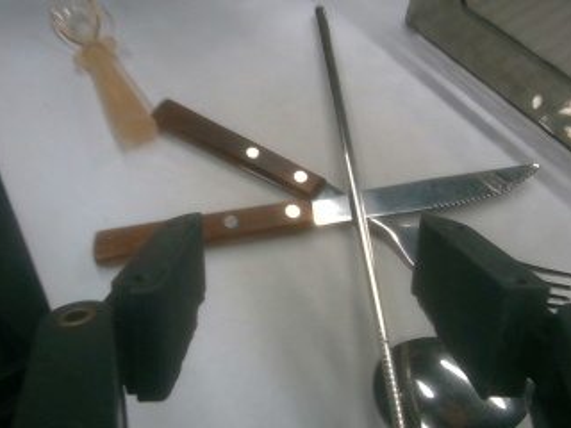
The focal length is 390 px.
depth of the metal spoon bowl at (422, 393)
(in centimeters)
14.2 cm
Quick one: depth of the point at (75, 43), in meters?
0.238 m
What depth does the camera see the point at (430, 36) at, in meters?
0.229 m
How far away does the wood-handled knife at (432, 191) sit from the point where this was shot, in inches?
7.0 in
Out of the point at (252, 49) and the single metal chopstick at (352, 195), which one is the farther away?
The point at (252, 49)
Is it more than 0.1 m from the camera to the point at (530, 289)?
No
